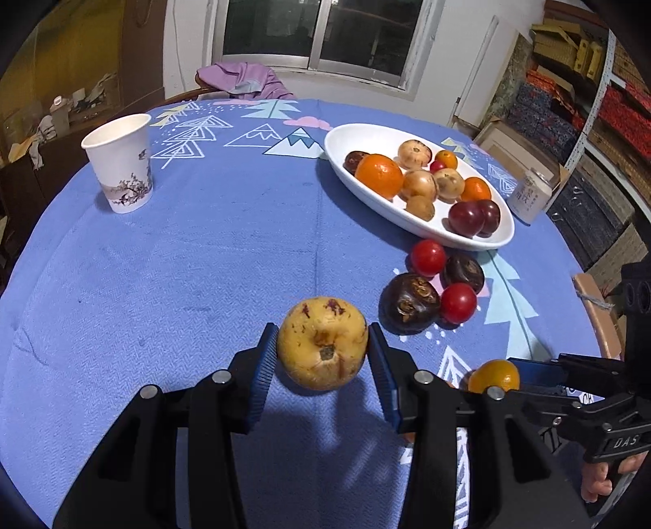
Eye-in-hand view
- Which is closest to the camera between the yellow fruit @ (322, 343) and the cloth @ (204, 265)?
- the yellow fruit
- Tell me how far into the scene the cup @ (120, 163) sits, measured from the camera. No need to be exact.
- approximately 6 in
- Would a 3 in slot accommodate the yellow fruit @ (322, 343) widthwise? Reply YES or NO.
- YES
